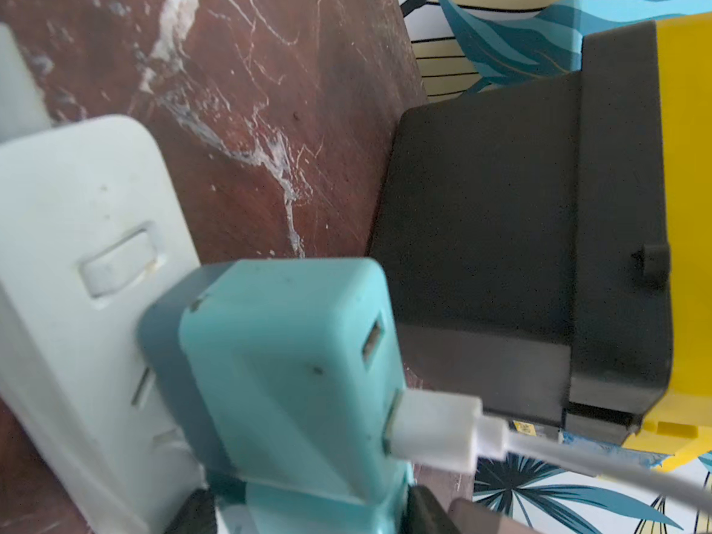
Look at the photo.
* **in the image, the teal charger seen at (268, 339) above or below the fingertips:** above
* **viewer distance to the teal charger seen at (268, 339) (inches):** 3
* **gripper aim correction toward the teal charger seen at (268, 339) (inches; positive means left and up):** +0, +2
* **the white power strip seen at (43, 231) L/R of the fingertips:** left
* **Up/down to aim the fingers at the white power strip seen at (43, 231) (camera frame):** up
